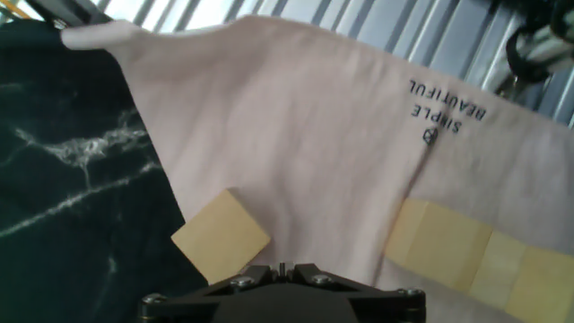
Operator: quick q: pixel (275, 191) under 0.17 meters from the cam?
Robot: no
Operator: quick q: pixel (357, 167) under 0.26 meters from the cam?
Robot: no
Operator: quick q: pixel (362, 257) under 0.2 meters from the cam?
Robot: no
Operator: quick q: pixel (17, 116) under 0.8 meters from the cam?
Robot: yes
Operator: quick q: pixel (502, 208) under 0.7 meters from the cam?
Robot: yes
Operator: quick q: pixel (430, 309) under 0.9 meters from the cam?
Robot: yes
